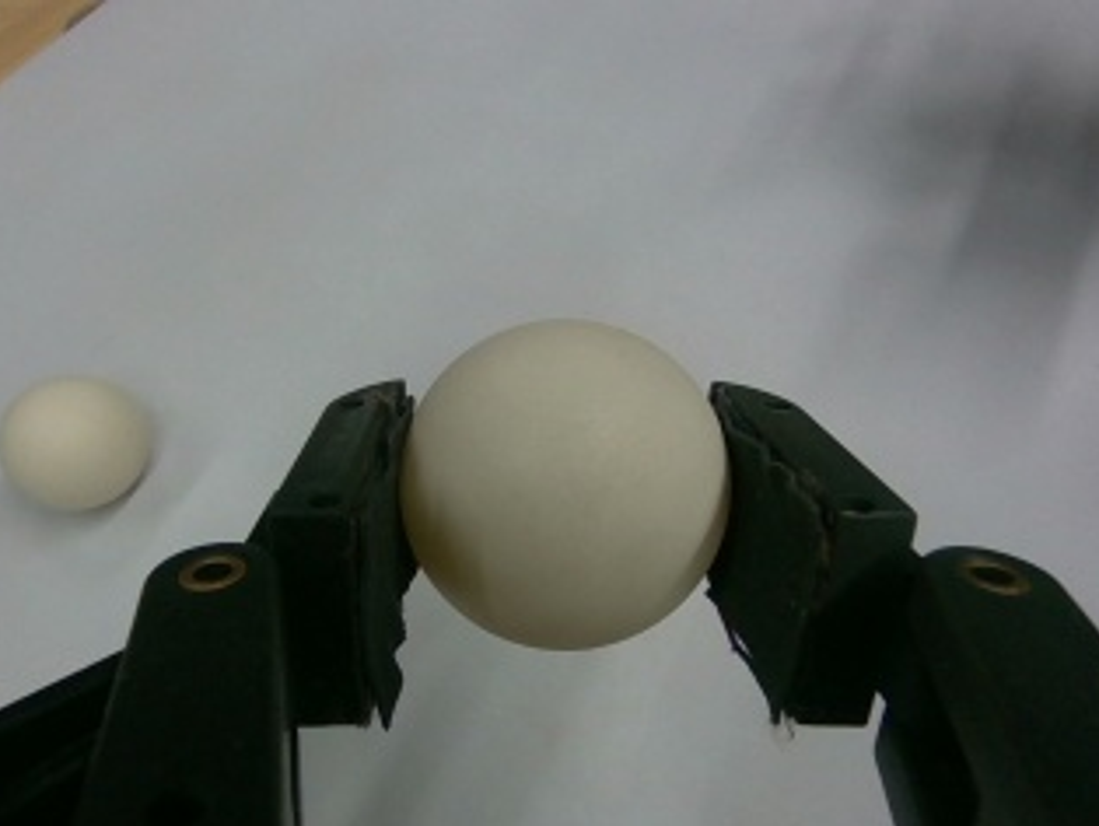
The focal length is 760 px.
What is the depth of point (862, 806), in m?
0.19
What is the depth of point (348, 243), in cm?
28.7
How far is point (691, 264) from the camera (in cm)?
27.8
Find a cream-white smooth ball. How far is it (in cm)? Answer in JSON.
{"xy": [565, 463], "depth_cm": 8.2}
